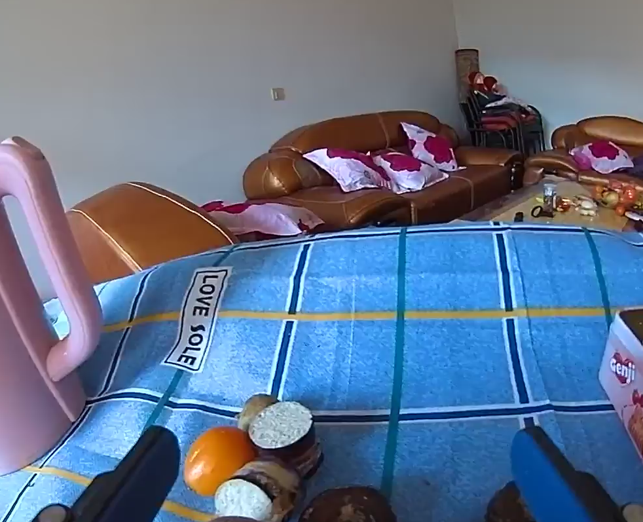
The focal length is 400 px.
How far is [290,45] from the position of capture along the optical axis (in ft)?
8.30

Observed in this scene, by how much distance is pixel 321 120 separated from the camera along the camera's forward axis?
281.7cm

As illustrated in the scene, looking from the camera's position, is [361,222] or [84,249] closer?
[84,249]

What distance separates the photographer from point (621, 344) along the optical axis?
6.95 inches

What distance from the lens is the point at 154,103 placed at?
2014 mm

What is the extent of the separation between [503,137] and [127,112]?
3098 mm

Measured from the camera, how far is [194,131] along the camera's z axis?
2.21 m

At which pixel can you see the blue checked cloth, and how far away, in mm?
(420, 287), 280 mm

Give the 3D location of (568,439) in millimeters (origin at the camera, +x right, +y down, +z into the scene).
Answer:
(131, 90, 166)

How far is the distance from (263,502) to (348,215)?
177.0 centimetres

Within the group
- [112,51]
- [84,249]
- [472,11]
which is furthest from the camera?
[472,11]

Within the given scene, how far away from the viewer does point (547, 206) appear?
151.6 centimetres

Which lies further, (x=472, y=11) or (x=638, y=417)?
(x=472, y=11)

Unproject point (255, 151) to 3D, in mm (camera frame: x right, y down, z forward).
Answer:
(-431, -714, 2514)

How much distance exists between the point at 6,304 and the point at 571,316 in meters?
0.39

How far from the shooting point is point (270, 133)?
256.1 centimetres

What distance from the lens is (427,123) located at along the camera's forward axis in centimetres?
317.9

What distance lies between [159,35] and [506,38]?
132.77 inches
